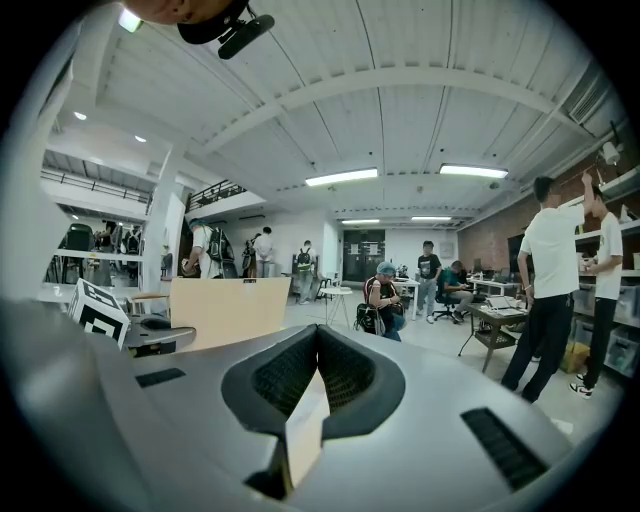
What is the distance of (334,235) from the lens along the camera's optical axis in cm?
515.1

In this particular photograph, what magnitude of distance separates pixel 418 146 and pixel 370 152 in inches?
30.17

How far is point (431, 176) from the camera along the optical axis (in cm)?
244.0

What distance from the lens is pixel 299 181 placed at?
3.228m

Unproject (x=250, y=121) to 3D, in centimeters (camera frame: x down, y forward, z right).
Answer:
(-164.0, 142.8, -86.9)

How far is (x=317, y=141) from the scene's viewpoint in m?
1.990

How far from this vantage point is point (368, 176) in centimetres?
217.3

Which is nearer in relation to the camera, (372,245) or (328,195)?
(328,195)

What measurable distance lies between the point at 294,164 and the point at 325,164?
1.930 ft

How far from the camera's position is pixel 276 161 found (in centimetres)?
251.4

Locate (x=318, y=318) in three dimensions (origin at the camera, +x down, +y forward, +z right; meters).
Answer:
(1.273, 2.795, -0.035)

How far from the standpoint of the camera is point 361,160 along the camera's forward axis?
2.356 metres

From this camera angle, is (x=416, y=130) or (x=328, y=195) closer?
(x=416, y=130)

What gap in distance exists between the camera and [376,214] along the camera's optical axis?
4.604 m

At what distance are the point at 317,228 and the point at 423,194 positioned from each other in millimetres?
3066

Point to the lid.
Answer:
[230,304]

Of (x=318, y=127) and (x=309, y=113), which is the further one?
(x=318, y=127)

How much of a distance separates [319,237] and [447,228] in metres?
4.622
